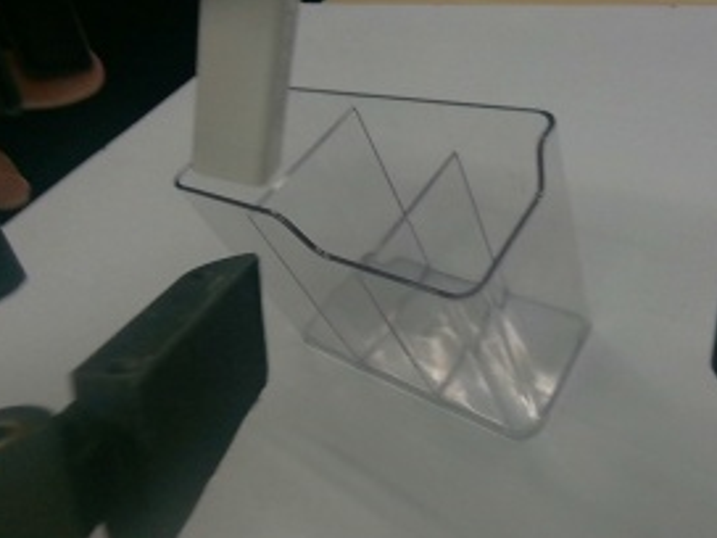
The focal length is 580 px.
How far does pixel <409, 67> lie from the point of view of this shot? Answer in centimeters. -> 42.4 cm
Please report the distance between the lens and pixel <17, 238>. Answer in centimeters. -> 47.3 cm
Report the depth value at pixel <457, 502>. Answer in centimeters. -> 19.9 cm
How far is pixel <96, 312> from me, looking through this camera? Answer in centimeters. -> 36.4 cm
